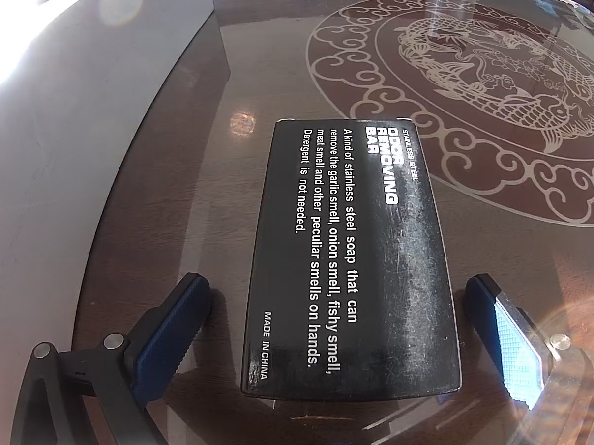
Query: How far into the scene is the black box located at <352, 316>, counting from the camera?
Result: 3.0 inches
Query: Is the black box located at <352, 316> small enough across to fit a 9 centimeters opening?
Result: yes
